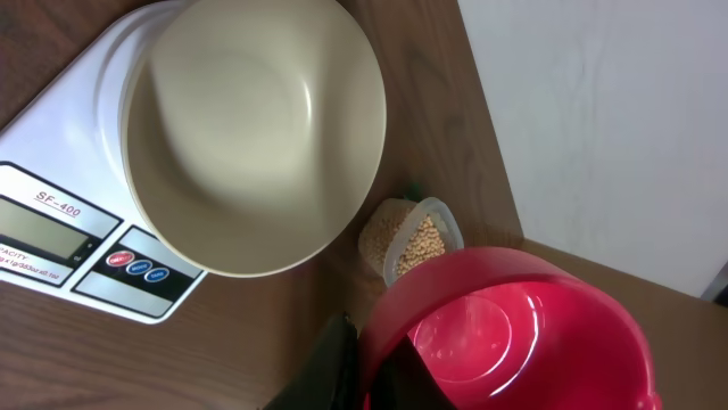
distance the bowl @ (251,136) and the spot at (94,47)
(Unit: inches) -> 3.9in
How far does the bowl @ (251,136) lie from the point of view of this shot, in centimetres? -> 26.2cm
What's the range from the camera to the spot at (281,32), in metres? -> 0.227m
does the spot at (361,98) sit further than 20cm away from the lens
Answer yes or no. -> Yes
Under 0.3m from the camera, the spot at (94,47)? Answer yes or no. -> Yes
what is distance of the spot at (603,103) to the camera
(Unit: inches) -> 18.1in
